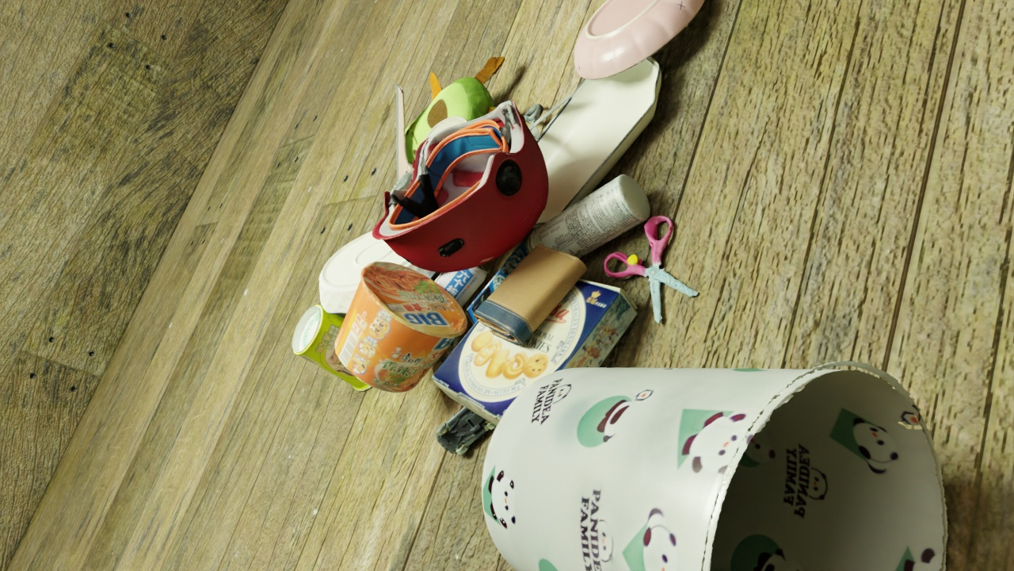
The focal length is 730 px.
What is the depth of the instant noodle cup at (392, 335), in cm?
92.9
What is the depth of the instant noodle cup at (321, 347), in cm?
110.8
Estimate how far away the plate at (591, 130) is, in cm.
93.6
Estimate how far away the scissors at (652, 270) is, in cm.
76.8
